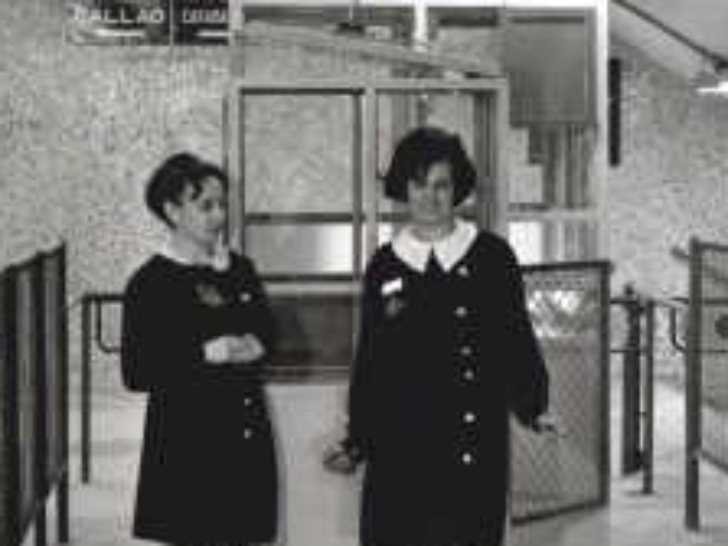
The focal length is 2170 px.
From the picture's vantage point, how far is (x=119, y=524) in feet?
33.4

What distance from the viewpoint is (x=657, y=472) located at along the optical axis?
1170cm

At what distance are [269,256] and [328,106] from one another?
6263 mm

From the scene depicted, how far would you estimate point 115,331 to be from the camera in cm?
1614

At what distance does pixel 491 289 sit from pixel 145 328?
3.19 ft

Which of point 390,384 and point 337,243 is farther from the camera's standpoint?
point 337,243

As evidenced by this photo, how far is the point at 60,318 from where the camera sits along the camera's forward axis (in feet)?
29.0

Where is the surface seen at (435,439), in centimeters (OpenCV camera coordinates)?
(20, 47, 620)

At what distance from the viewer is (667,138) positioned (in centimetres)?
1669

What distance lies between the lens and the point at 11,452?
6879 mm

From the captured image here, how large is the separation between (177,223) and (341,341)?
102 centimetres

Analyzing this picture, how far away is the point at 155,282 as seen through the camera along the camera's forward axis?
239 inches

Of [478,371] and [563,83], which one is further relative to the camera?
[563,83]

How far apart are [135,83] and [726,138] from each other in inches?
179

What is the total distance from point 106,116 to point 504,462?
10.8 meters

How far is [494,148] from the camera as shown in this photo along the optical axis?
22.5 ft

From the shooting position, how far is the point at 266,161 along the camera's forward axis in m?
16.1

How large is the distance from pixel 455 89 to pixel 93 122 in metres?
10.1

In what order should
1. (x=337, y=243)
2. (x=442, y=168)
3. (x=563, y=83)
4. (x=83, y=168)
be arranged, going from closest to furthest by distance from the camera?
(x=442, y=168) → (x=563, y=83) → (x=337, y=243) → (x=83, y=168)

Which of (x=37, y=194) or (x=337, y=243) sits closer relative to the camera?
(x=337, y=243)

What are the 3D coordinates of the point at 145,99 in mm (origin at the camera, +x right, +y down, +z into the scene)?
(-1644, -1309, 16613)

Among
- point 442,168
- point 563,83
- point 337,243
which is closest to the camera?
point 442,168

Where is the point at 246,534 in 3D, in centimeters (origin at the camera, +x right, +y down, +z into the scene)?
(-32, 73, 615)
